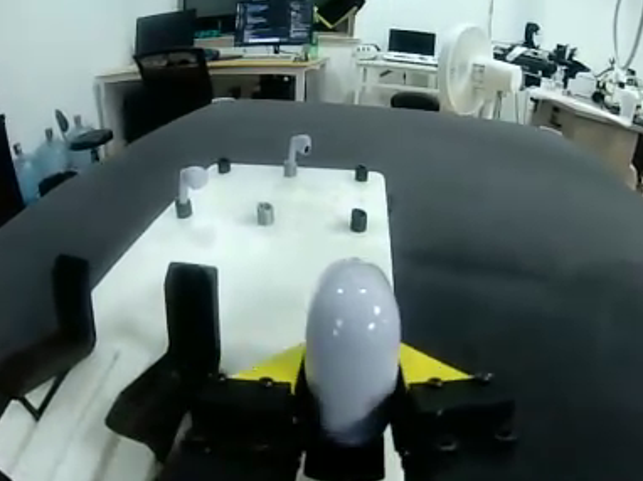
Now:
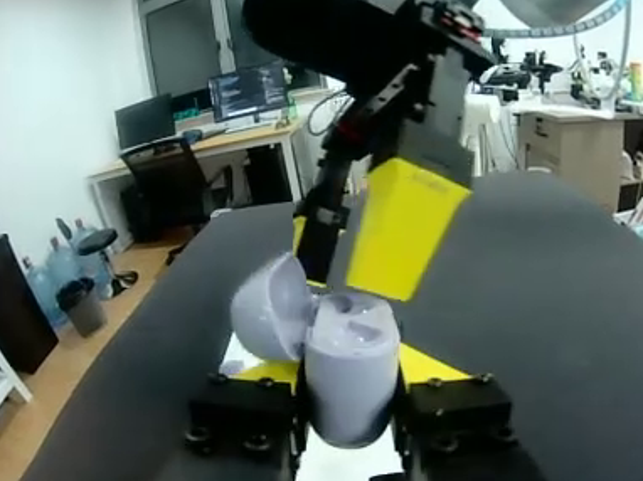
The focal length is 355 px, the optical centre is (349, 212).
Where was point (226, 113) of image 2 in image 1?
[247, 39]
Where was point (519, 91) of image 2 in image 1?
[542, 79]
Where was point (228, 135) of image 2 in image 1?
[244, 59]
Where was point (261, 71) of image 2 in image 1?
[292, 5]
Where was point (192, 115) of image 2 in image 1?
[213, 36]
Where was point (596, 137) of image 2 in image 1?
[609, 140]
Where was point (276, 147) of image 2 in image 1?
[290, 80]
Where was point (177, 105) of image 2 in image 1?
[200, 24]
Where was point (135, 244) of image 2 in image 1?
hidden
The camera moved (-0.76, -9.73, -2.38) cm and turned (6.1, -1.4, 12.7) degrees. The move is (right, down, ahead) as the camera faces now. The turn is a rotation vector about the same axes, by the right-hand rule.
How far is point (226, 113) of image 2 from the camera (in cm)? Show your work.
Same point in image 1: (247, 39)
Lens distortion: too large to triangulate
Depth by eye ~ 245.4 cm
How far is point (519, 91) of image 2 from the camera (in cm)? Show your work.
Same point in image 1: (542, 79)
Lens distortion: too large to triangulate
Depth by eye ~ 158.3 cm
